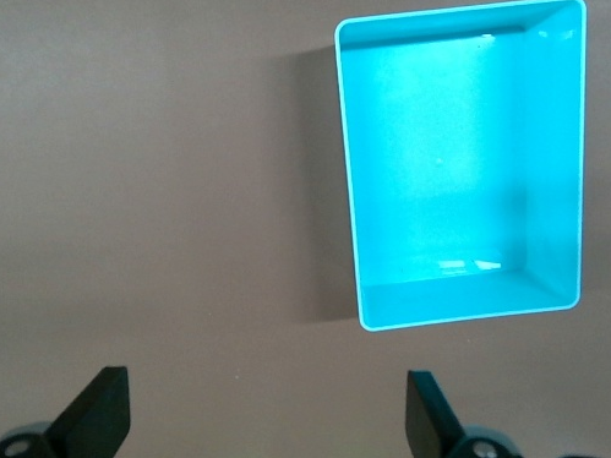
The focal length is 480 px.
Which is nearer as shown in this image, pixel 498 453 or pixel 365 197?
pixel 498 453

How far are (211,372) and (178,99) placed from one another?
35.6 centimetres

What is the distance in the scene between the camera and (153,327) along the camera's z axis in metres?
0.621

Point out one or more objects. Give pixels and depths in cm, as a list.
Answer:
- empty bin (467, 303): 54.4 cm

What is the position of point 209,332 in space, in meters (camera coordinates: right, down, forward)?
(-0.125, 0.135, 0.625)

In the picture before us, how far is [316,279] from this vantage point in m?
0.610

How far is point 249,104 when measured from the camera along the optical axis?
55.4cm

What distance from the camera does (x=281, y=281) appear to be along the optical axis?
0.610m

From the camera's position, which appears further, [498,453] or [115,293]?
[115,293]

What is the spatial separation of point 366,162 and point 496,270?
8.69 inches

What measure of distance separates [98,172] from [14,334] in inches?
9.83

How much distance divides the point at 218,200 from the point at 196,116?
4.06 inches

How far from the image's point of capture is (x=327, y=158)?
0.572 metres

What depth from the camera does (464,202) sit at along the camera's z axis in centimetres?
58.9

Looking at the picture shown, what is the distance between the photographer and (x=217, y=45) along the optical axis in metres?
0.536

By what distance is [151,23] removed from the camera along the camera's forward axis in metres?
0.529

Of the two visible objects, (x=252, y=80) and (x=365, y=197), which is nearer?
(x=252, y=80)

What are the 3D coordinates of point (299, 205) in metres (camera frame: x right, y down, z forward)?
(-0.008, -0.030, 0.586)
